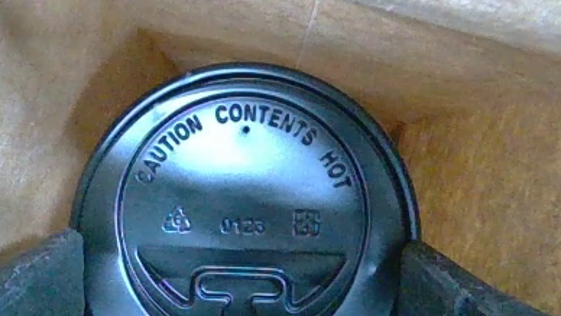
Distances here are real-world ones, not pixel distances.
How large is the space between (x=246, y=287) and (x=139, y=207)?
1.20 inches

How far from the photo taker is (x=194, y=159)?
13.9cm

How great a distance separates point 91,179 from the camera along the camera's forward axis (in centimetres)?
14.0

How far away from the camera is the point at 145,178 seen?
0.14 metres

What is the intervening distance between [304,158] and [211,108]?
0.02 metres

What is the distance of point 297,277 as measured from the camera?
141mm

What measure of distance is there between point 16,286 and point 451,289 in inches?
3.01

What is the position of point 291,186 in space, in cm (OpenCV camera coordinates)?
(0.2, 0.7, 13.9)

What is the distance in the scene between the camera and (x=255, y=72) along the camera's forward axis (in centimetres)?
13.6

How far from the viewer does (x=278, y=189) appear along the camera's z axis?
139mm

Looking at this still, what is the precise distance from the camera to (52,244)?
0.13 m

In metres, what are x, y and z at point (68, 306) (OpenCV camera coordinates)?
(-0.046, 0.032, 0.132)

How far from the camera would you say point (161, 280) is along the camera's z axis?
14.1 centimetres

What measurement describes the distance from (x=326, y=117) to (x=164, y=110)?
0.04m

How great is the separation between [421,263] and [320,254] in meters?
0.03

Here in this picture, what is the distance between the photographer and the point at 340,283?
0.458 feet

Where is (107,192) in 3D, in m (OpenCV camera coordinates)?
(-0.039, 0.008, 0.140)
